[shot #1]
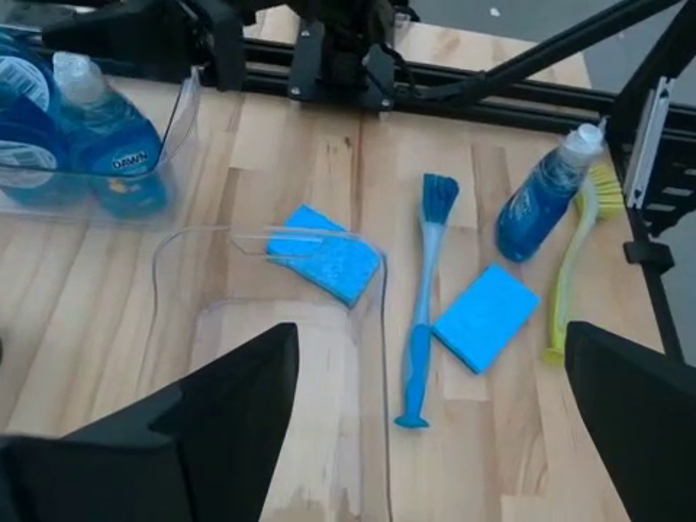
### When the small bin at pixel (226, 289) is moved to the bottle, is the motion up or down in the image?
up

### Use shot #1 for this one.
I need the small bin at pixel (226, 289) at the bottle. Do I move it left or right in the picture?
right

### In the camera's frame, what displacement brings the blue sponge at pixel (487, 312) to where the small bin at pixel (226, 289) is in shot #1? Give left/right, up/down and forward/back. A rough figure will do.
left by 25 cm; up by 2 cm; back by 2 cm

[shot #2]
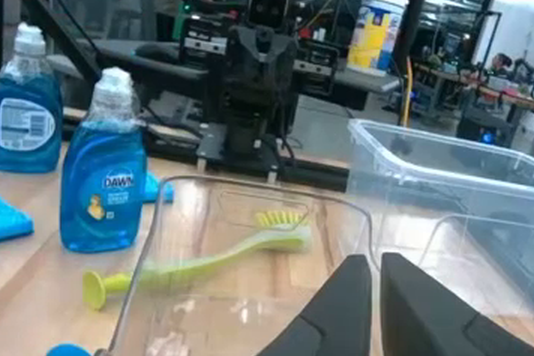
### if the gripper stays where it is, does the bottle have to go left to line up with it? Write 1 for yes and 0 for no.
0

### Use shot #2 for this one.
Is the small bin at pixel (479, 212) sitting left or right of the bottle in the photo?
right

